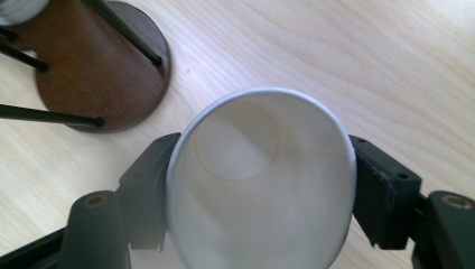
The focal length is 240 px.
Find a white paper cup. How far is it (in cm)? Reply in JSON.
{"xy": [296, 183], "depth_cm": 11.5}
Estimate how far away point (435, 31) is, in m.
0.191
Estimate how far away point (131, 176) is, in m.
0.069
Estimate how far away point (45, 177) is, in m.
0.194
